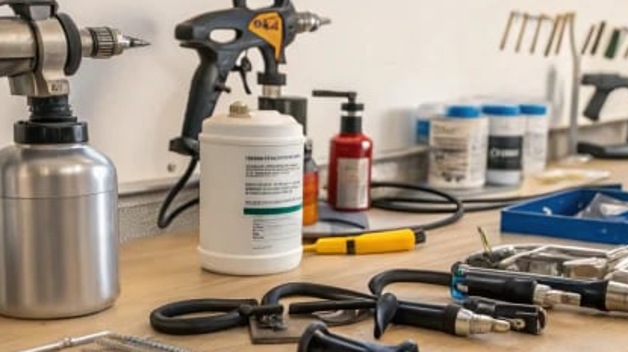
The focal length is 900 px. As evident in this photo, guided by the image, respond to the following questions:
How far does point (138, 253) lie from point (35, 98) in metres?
0.33

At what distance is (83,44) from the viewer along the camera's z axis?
2.61ft

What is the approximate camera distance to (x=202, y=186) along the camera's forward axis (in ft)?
3.07

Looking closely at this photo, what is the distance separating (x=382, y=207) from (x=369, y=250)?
31 cm

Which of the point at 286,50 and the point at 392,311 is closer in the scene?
the point at 392,311

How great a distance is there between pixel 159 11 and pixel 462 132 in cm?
57

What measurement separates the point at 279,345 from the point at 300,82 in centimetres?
68

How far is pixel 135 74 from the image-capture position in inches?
43.5

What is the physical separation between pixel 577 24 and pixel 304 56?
0.99 meters

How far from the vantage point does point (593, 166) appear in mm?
1893

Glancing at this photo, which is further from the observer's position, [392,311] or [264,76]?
[264,76]

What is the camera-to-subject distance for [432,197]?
1.45 m

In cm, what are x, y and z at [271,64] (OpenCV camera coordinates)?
(-5, -14, 116)

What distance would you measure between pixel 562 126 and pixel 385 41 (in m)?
0.75

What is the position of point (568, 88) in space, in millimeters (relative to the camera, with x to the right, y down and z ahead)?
(599, -207, 2106)

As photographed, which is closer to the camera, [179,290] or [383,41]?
[179,290]

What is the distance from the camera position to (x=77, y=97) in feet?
3.40

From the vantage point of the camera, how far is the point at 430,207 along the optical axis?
4.40 feet

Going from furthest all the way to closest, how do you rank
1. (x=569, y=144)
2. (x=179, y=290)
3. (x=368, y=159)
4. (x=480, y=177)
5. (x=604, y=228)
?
1. (x=569, y=144)
2. (x=480, y=177)
3. (x=368, y=159)
4. (x=604, y=228)
5. (x=179, y=290)

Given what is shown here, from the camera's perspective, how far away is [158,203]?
45.4 inches

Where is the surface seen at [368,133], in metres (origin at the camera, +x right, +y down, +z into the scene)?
(0.09, -0.07, 1.50)

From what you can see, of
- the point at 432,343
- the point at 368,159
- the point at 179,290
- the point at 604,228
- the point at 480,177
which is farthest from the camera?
the point at 480,177

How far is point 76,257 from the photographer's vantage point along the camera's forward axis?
0.75 m
